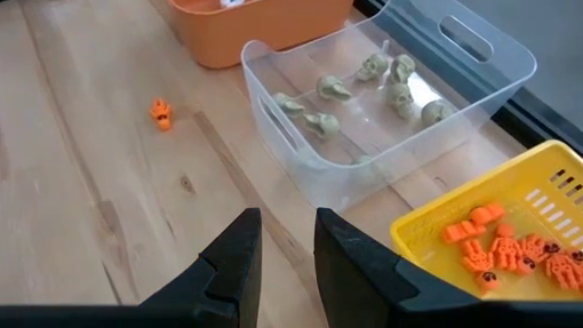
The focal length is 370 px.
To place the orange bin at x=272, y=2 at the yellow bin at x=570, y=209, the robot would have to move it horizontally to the right in the image.
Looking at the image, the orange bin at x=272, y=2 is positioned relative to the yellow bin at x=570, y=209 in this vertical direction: up.
